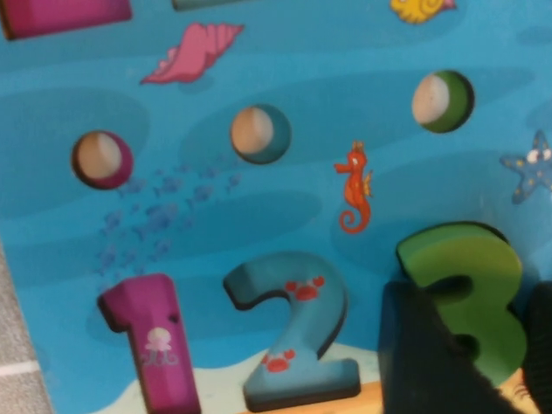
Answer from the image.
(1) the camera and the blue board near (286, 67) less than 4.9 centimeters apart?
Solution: no
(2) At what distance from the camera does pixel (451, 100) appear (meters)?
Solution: Close to 0.111 meters.
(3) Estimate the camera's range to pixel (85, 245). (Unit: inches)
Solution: The camera is 4.6 inches from pixel (85, 245).
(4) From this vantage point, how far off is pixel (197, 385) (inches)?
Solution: 4.9 inches.
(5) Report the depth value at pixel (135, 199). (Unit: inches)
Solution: Roughly 4.5 inches.
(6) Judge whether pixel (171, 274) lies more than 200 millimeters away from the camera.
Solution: no
